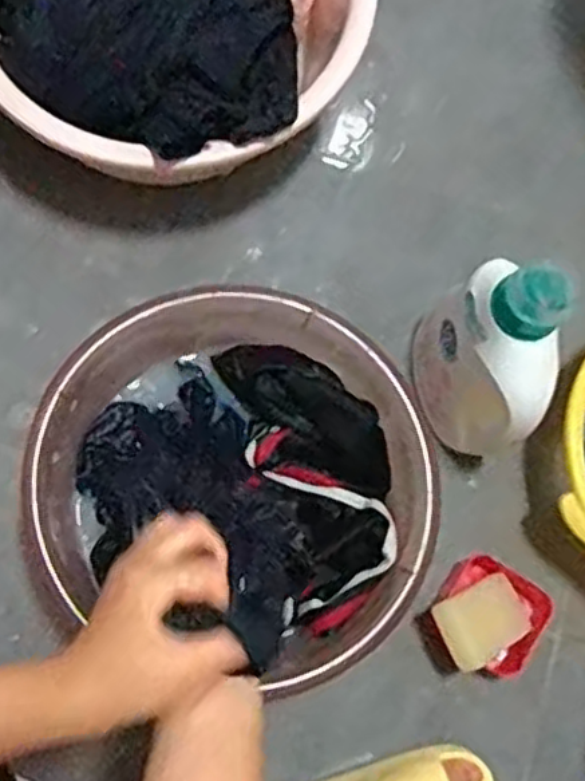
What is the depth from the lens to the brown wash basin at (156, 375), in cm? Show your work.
Edges: (20, 490), (440, 490)
Actual span across the view ≈ 38.8 cm
Apparent span = 440 - 20 = 420 px
Focal length ≈ 850 px
Distance = focal length · actual span / apparent span = 850 · 38.8 / 420 = 78.5 cm
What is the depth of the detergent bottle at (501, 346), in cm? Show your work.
Edges: (489, 259), (489, 455)
Actual span across the view ≈ 16.9 cm
Apparent span = 455 - 259 = 196 px
Distance = focal length · actual span / apparent span = 850 · 16.9 / 196 = 73.3 cm
